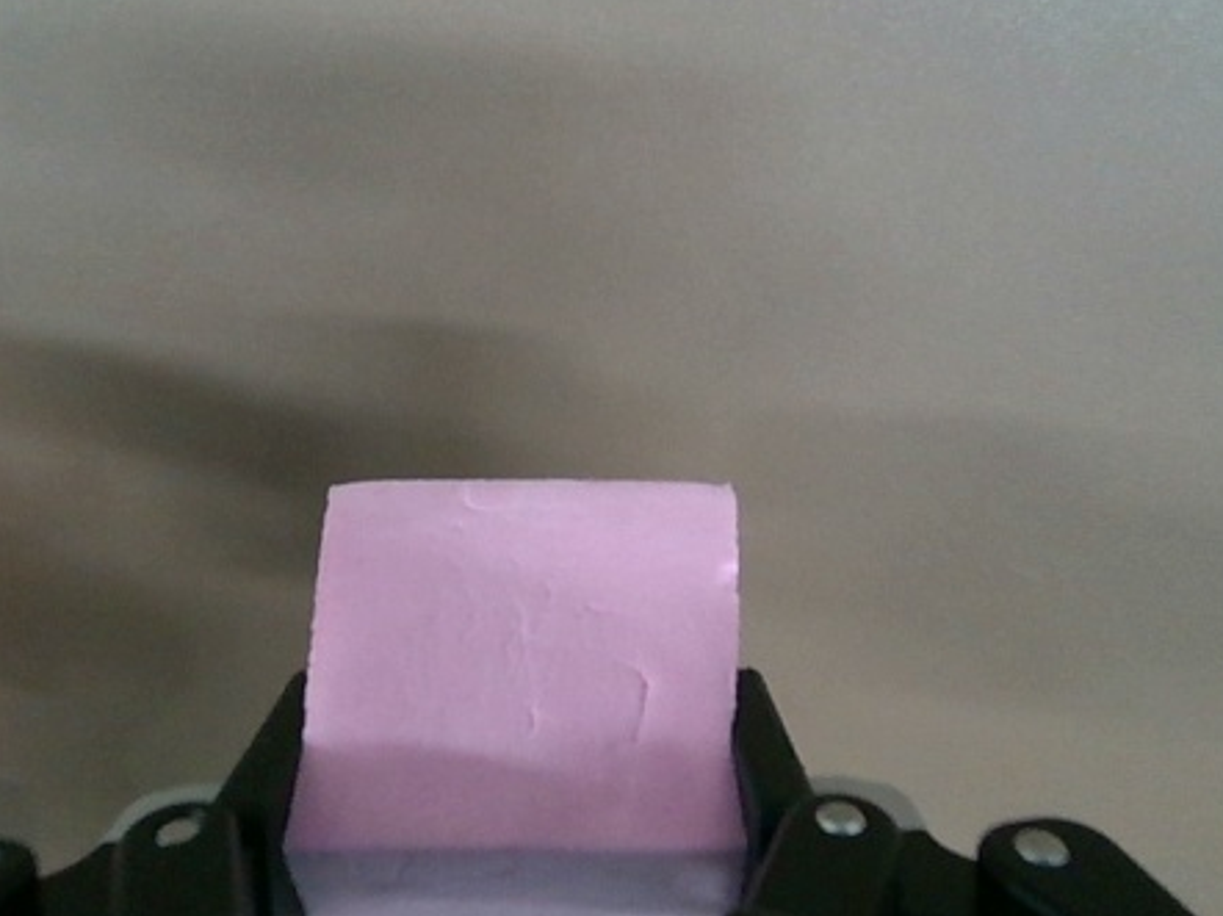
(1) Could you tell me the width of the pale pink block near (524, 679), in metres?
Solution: Best guess: 0.054 metres.
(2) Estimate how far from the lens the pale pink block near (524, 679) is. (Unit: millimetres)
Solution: Its depth is about 136 millimetres.
